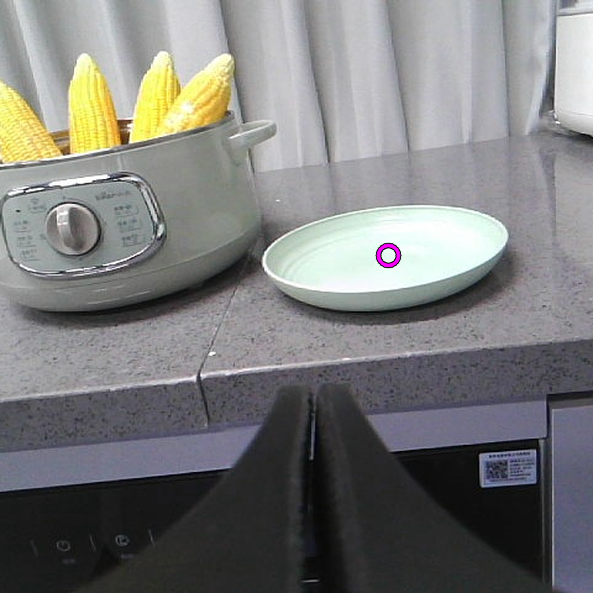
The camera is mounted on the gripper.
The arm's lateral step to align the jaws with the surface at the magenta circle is 69mm to the right.
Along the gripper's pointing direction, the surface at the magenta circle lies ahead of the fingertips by 404mm.
